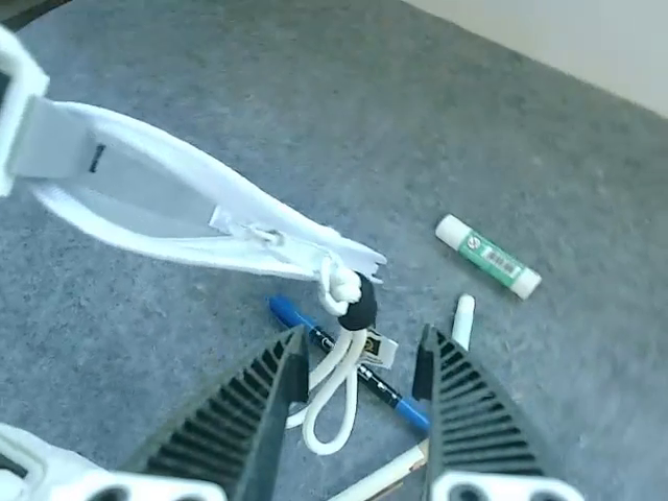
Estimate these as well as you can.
- How far off is the point at (x=15, y=336) from whoever took this picture? No need to be exact. Tell me briefly.
- Maybe 34cm.
- Need depth of the point at (x=189, y=425) from the camera. No need to be exact. Tell me briefly.
- 9cm or so.
- Find which of the point at (x=581, y=177) and the point at (x=590, y=288) lies farther from the camera. Tell me briefly.
- The point at (x=581, y=177) is the more distant one.
- Of the point at (x=624, y=170) and the point at (x=499, y=361), which one is farther from the camera? Tell me briefly.
- That's the point at (x=624, y=170).
- How far from the camera would you say the point at (x=497, y=350) is? No need to be exact. Tell me briefly.
- Approximately 32cm.
- Please give distance of the point at (x=624, y=170) from the point at (x=189, y=425). No need to be exact. Tell me briefly.
- It comes to 41cm.
- Please give distance of the point at (x=15, y=336) from the point at (x=581, y=177). No need to be exact. Tell me briefly.
- They're about 45cm apart.
